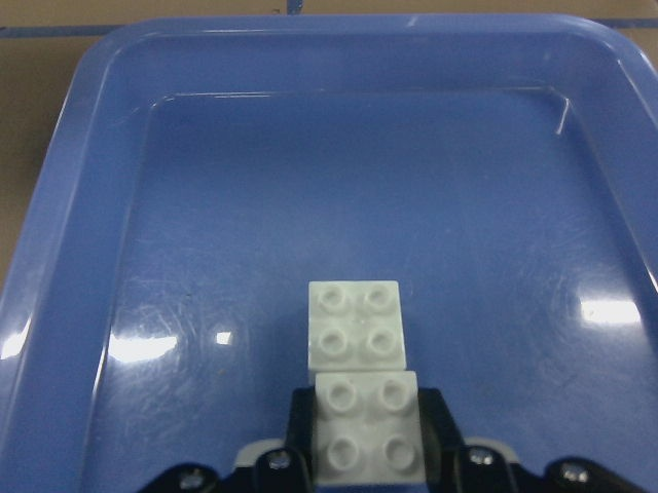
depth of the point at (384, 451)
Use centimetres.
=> around 13.7cm
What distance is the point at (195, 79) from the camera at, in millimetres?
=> around 241mm
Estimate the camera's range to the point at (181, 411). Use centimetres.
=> around 16.5cm
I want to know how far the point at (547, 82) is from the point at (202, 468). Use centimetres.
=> around 24.6cm
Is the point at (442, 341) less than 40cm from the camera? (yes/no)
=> yes
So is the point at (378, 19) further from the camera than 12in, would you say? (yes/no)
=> no
